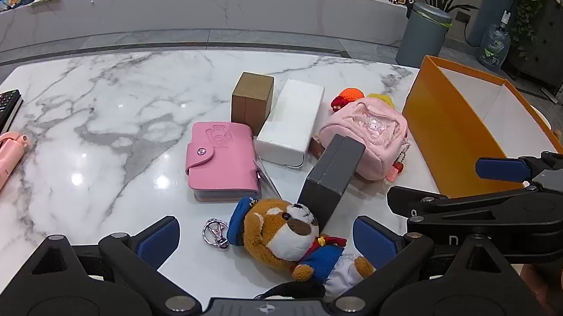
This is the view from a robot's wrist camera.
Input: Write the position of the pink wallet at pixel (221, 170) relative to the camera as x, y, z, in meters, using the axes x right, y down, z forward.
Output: (-0.045, 0.015, 0.291)
